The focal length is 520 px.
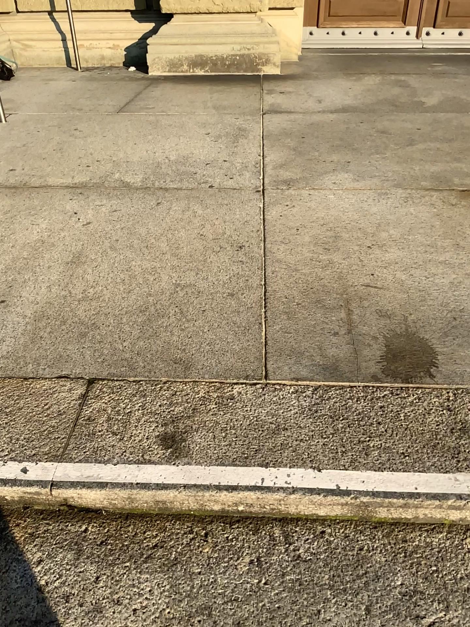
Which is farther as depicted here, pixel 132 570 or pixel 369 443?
pixel 369 443

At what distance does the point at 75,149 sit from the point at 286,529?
2.63 meters

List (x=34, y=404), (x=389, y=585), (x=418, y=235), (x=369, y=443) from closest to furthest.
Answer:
(x=389, y=585)
(x=369, y=443)
(x=34, y=404)
(x=418, y=235)

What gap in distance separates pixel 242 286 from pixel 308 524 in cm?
84

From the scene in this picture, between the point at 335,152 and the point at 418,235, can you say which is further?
the point at 335,152

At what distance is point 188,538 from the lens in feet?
3.85

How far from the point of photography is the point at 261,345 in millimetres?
1521

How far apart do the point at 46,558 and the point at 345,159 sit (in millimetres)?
2436

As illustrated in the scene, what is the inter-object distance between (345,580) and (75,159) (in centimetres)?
259

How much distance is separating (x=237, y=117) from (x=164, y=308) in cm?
243

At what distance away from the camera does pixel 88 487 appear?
46.0 inches

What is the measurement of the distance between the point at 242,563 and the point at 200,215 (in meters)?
1.52

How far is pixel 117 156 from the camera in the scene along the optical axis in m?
2.97

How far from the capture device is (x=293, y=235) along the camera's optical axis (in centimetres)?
211

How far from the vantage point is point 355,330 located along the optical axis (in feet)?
5.18

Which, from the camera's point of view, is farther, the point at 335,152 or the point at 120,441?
the point at 335,152

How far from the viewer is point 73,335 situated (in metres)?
1.57

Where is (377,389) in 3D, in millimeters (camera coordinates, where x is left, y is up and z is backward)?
(-378, -218, -1369)

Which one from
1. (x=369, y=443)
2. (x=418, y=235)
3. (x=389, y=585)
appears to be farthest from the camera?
(x=418, y=235)

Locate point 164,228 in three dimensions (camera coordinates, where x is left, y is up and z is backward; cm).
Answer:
(30, 33, -219)

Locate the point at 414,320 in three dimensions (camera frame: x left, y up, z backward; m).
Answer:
(-0.56, -0.04, -1.61)

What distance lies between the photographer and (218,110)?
12.8 feet

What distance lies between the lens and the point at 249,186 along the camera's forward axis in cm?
255
